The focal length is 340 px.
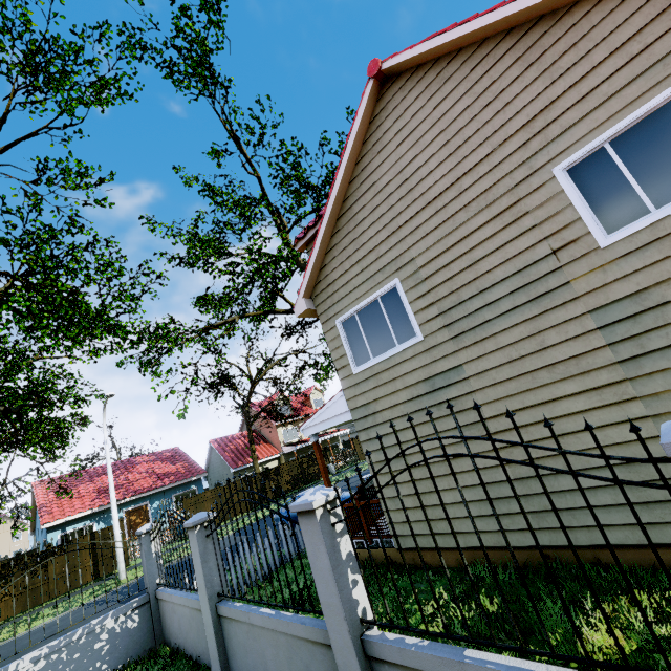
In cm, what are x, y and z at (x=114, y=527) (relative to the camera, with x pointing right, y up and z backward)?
(-1132, -986, -1720)

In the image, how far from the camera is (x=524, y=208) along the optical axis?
5.24 m

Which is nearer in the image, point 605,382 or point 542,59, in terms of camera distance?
point 605,382

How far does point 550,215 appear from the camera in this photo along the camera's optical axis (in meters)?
5.00

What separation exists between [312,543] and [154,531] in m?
6.20

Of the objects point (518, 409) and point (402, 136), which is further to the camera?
point (402, 136)

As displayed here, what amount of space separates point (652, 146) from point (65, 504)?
105ft

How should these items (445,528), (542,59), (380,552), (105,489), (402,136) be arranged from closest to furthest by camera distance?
1. (542,59)
2. (445,528)
3. (402,136)
4. (380,552)
5. (105,489)

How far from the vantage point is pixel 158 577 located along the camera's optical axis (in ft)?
25.3

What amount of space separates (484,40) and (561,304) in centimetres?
460

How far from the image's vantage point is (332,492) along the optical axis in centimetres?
371

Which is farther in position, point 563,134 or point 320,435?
point 320,435

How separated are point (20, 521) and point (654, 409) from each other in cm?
9995

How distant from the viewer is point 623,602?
3.88m

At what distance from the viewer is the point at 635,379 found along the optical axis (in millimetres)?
4379

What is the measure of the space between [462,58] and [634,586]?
326 inches

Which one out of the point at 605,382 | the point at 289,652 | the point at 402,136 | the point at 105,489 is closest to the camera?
the point at 289,652

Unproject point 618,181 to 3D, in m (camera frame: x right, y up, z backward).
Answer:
(3.79, 2.06, -4.50)

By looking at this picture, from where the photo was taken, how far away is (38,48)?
31.3ft

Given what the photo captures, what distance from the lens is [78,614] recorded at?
13.1 meters

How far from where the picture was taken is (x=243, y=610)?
482cm

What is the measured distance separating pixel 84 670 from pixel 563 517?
30.1 feet

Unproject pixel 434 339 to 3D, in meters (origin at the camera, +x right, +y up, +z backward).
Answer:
(1.88, -0.07, -6.36)
